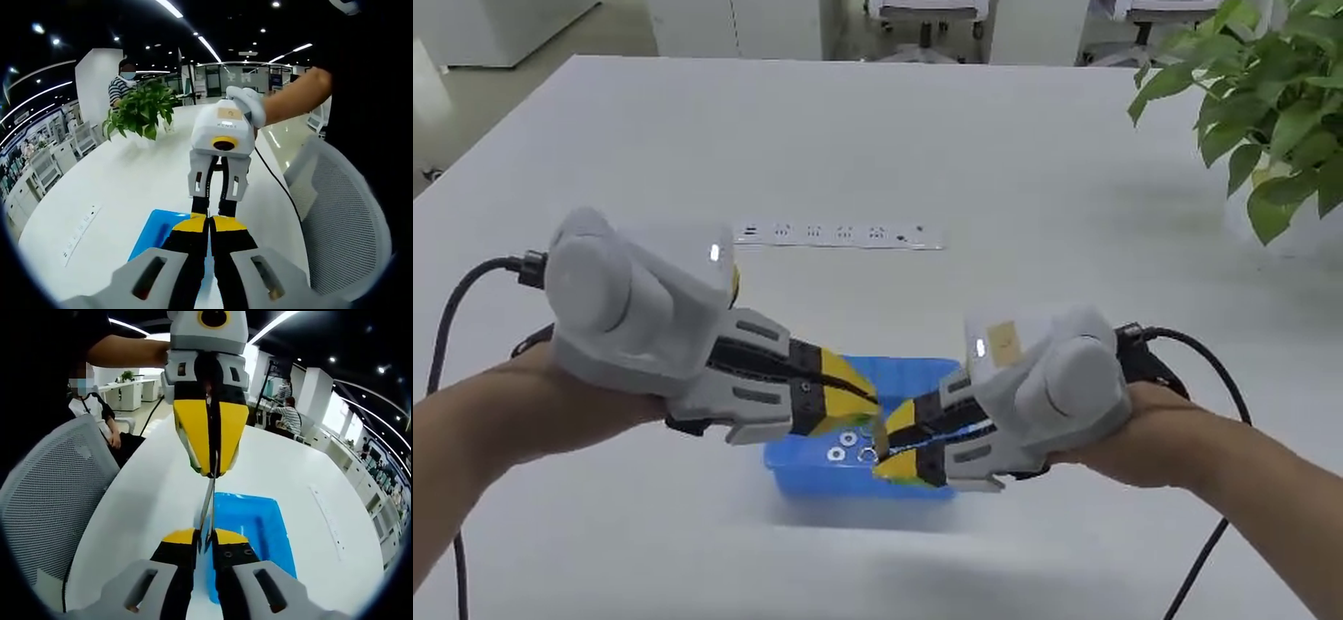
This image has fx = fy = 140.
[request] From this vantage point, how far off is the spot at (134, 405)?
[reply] Around 2.70 m.
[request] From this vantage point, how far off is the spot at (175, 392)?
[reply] Around 0.08 m.
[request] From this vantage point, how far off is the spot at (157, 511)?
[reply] Around 0.22 m.
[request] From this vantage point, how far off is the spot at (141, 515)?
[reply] Around 0.21 m.
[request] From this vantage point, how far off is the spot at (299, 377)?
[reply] Around 2.82 m.
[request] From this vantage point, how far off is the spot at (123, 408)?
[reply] Around 2.70 m.
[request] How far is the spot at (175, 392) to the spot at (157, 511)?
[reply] 0.20 m
